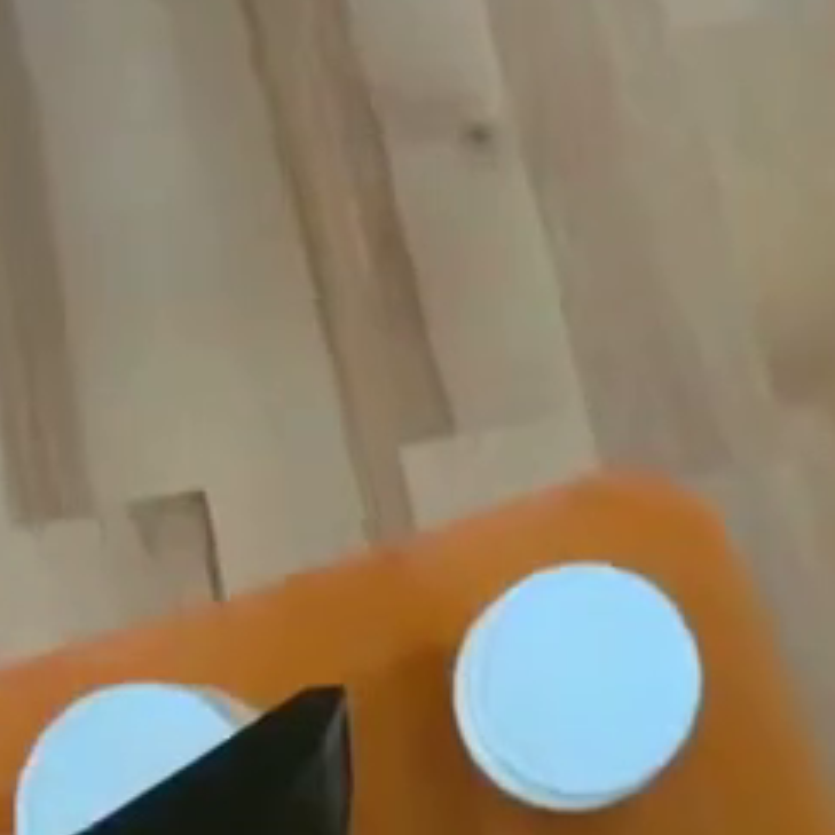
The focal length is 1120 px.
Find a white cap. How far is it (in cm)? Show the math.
Location: (579, 682)
Opposite edges: (455, 687), (699, 687)
Span in pixels = 699 - 455 = 244 px
Real span ~ 3.7 cm
Distance = focal length * real span / span in pixels = 1120 * 3.7 / 244 = 17.0 cm
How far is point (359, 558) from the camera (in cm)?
24.6
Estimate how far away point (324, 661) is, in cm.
24.1
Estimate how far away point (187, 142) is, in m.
0.268
